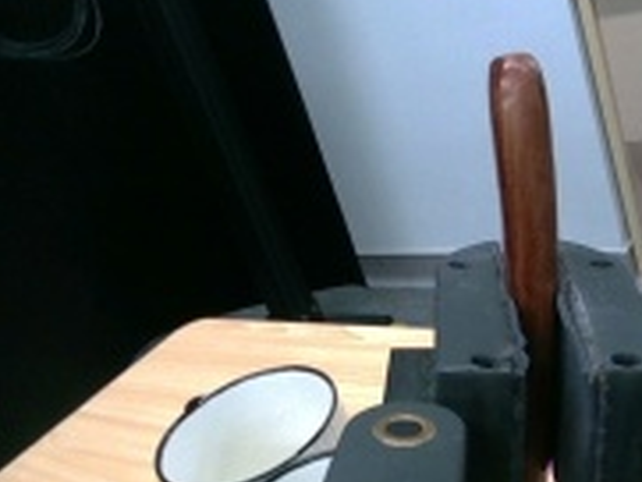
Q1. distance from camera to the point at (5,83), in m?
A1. 1.525 meters.

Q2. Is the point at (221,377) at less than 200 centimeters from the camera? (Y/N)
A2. Y.

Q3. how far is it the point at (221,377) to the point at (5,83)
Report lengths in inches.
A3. Just about 43.3 inches.

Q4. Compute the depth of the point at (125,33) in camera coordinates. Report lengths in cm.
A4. 167.7 centimeters from the camera.

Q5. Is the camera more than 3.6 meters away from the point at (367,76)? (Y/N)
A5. N.

